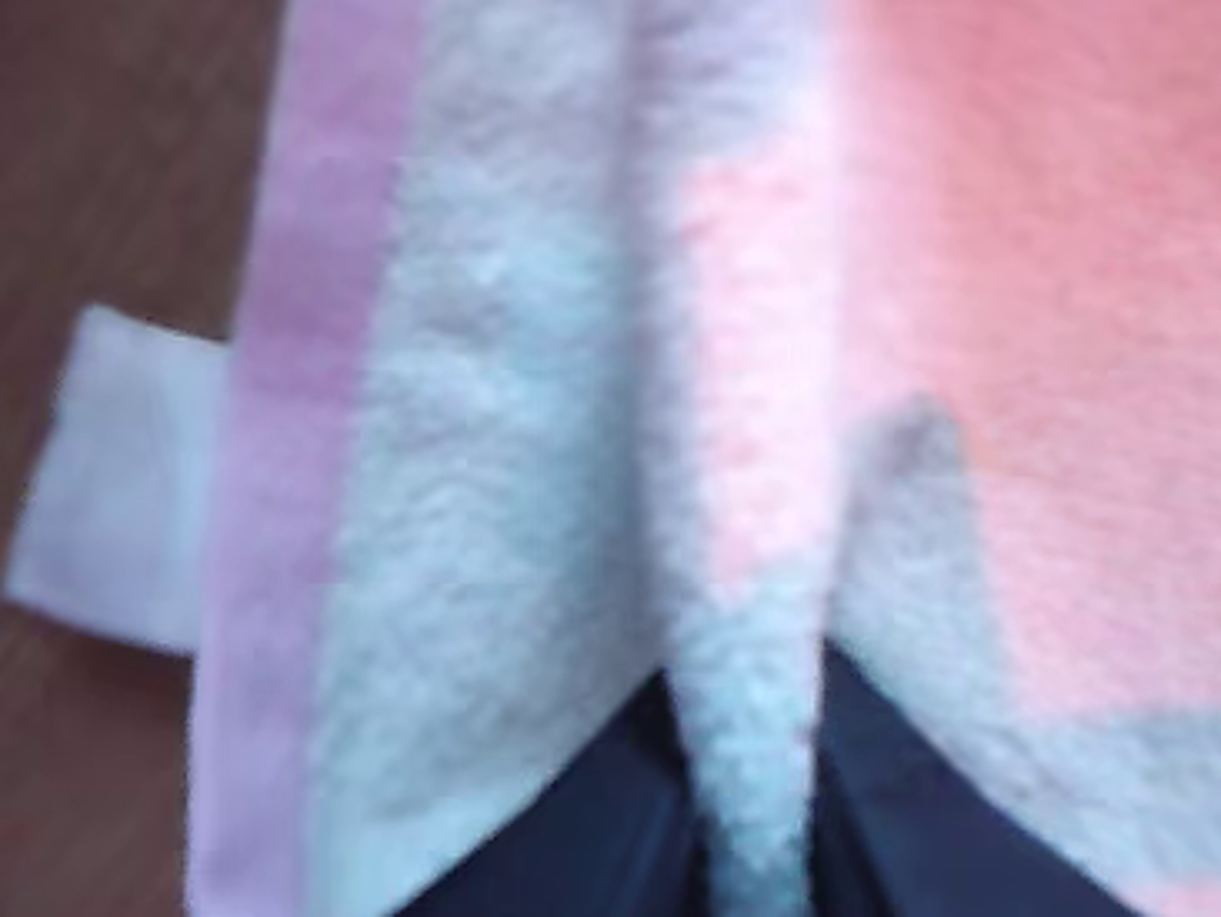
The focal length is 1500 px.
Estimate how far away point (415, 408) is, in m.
0.15
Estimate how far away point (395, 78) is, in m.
0.15
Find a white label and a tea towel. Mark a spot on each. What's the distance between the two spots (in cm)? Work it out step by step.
White label: pixel (118, 485), depth ~ 14.9 cm
Tea towel: pixel (1185, 85), depth ~ 15.6 cm
Gap in the image plane ~ 11.5 cm
Depth gap = 15.6 - 14.9 = 0.7 cm
Total distance = sqrt(gap in the image plane**2 + depth gap**2) = sqrt(11.5**2 + 0.7**2) = 11.5 cm
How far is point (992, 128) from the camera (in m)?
0.15
